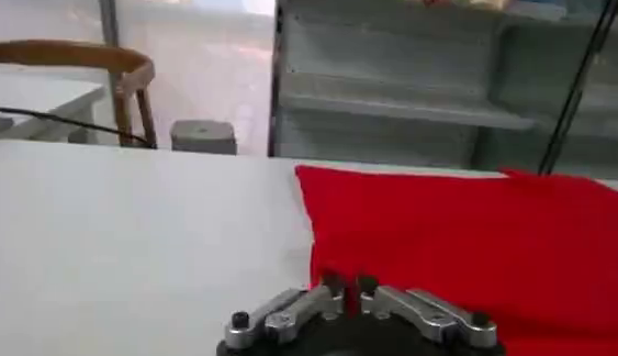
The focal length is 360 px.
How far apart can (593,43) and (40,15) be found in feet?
6.672

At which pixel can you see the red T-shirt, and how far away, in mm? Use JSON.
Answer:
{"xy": [491, 248], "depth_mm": 338}

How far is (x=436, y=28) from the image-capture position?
143.4cm

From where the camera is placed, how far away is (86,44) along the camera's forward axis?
1438 millimetres

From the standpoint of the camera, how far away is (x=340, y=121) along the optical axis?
153.9 centimetres

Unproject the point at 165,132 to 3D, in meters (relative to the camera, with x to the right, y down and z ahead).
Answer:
(-0.678, -0.214, 1.755)

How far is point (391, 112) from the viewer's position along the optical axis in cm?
120.1

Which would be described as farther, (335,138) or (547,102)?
(335,138)

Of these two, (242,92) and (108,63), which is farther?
(242,92)

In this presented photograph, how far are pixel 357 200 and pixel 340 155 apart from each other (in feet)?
3.959

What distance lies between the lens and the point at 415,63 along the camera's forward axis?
1.484 m

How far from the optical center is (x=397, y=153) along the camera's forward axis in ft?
5.266

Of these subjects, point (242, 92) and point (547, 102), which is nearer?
point (547, 102)

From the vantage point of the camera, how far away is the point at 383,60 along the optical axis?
4.828 ft

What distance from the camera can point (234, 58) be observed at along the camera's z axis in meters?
1.636

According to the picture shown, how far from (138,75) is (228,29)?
1.721 feet

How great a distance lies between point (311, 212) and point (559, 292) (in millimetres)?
228

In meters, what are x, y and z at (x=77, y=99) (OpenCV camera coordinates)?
(-0.412, -0.139, 0.668)
